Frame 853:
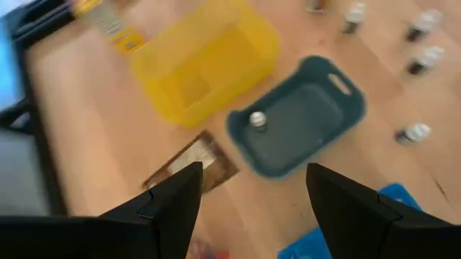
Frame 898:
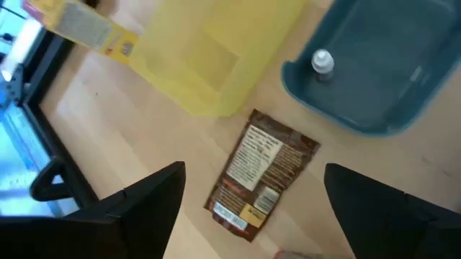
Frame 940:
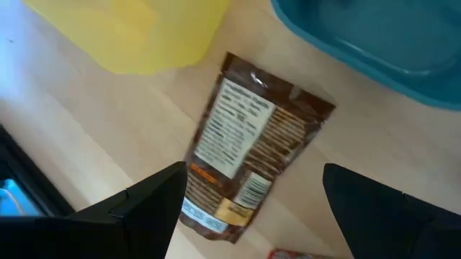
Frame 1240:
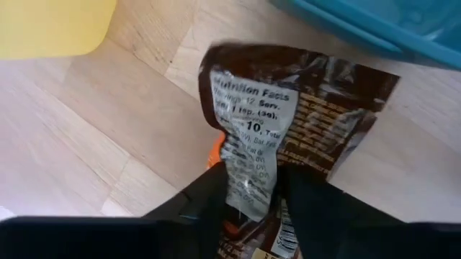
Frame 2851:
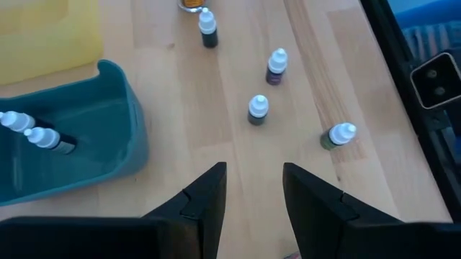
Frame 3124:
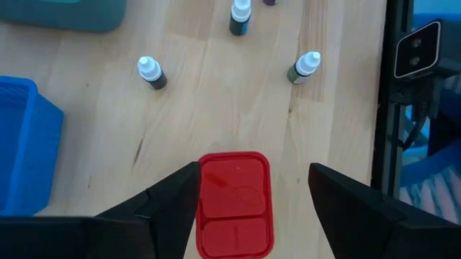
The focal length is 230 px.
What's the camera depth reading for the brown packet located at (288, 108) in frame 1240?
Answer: around 7.7 cm
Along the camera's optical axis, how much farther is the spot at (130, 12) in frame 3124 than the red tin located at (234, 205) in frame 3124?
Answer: around 9.5 cm
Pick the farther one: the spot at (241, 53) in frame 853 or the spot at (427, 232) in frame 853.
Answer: the spot at (241, 53) in frame 853
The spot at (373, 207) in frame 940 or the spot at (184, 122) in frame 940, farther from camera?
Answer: the spot at (184, 122) in frame 940
